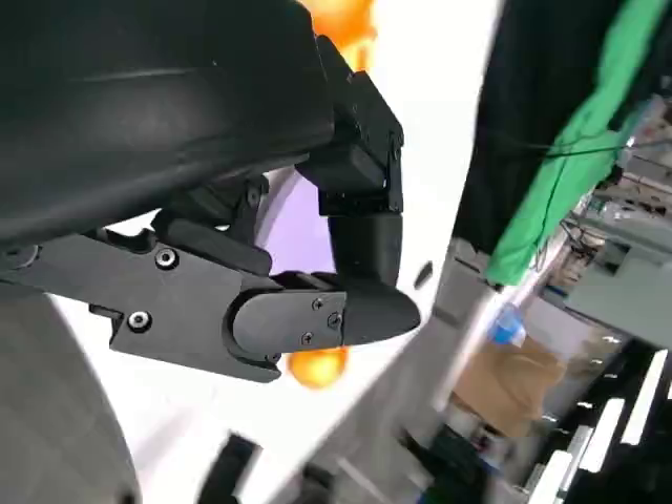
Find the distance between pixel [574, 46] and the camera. 61.4 cm
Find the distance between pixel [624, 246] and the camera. 124.7 cm
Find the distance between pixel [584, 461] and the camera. 445.2 cm
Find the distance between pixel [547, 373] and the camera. 121.4 cm
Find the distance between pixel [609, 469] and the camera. 427.7 cm
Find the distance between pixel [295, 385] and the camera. 51.5 cm
